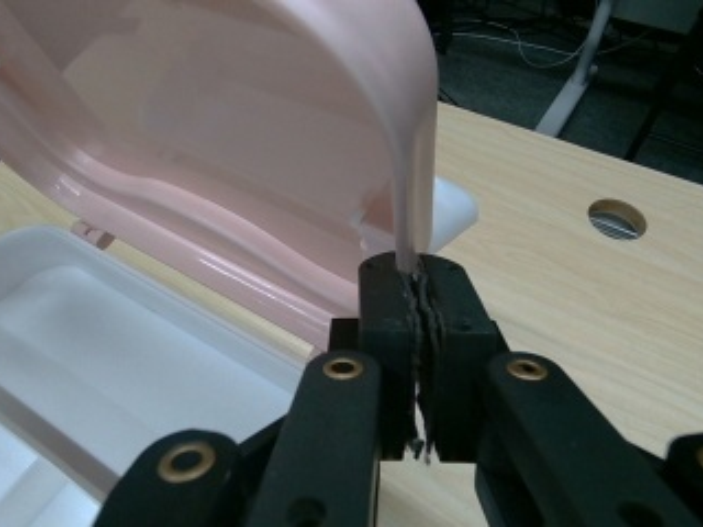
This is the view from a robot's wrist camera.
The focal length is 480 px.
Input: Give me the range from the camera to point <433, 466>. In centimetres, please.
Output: 29.0 cm
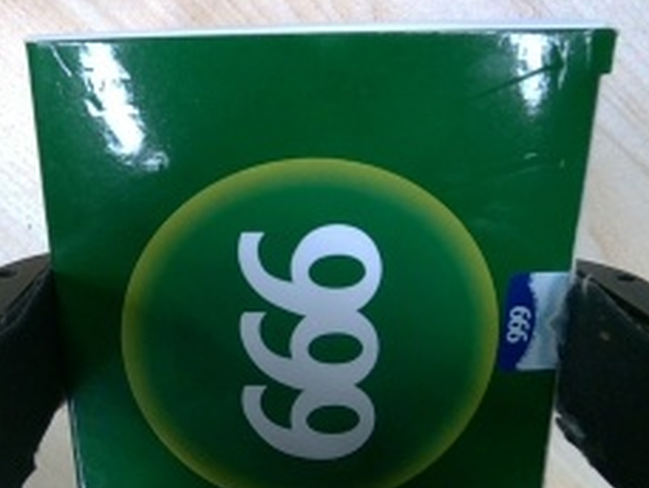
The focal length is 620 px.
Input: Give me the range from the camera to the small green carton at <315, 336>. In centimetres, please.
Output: 8.7 cm
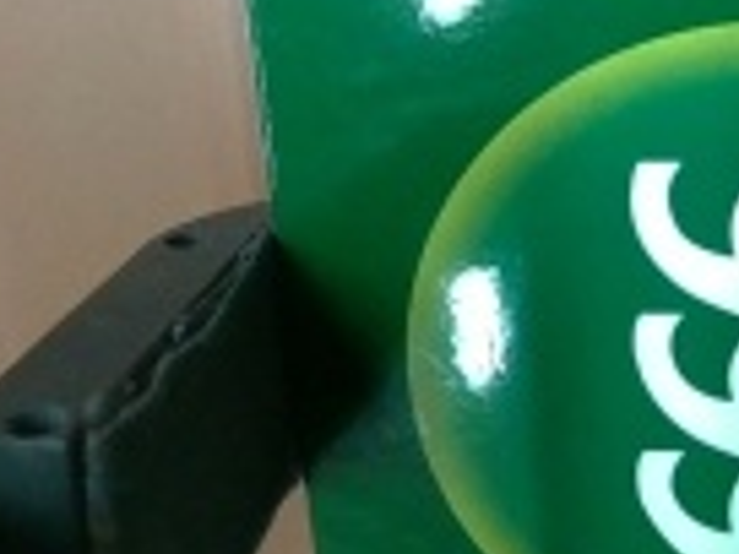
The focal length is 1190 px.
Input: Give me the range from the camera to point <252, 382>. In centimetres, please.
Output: 9.0 cm
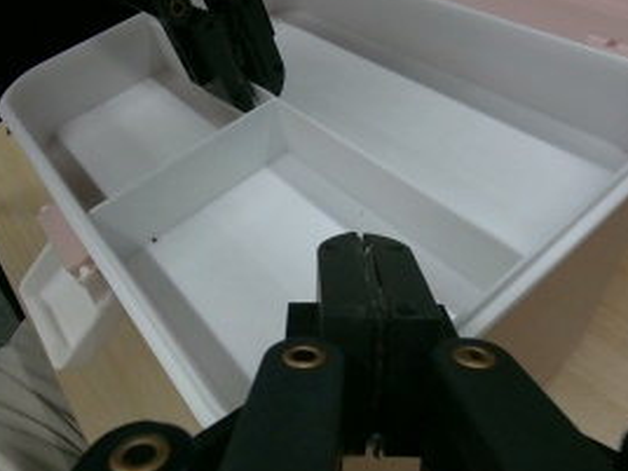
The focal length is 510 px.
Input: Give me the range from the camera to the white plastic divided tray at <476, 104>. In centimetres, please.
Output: 19.3 cm
